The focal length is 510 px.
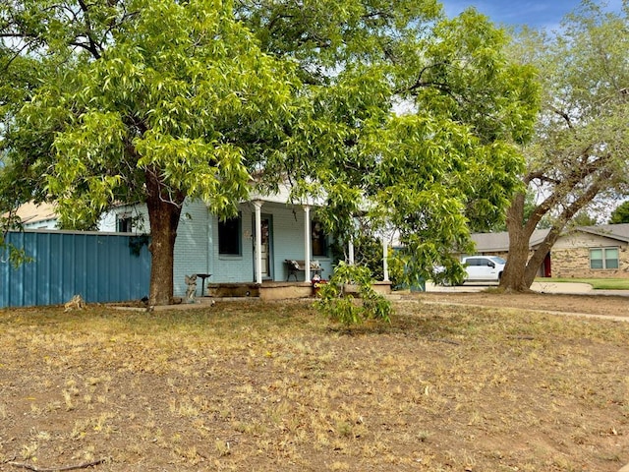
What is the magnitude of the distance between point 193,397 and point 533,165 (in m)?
12.7

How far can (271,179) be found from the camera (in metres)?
9.17

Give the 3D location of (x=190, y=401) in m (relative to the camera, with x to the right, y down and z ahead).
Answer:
(-1.01, 1.34, 4.16)

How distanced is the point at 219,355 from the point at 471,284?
2782cm

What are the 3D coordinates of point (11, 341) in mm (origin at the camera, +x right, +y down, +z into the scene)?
(-3970, 1383, 6723)

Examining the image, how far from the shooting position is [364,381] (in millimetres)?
4922

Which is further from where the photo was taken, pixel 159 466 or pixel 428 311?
pixel 428 311

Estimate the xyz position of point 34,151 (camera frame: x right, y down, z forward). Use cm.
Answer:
(-504, -151, 925)

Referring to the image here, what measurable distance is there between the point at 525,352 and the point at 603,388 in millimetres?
1480

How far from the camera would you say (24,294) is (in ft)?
37.9

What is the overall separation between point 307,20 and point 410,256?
540 cm

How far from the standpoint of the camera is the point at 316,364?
18.1ft

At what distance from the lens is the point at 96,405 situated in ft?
13.2

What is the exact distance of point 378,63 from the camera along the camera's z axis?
8742 mm

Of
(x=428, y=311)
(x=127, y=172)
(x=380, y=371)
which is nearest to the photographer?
(x=380, y=371)

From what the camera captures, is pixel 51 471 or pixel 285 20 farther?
pixel 285 20

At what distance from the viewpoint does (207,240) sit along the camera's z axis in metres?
14.8

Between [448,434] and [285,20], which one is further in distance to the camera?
[285,20]

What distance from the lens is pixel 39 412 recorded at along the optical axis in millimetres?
3846

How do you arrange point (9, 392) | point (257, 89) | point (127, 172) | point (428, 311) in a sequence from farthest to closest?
point (428, 311), point (127, 172), point (257, 89), point (9, 392)

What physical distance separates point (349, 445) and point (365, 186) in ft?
14.1

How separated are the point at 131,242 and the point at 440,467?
38.6 feet

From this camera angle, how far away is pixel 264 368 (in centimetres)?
529
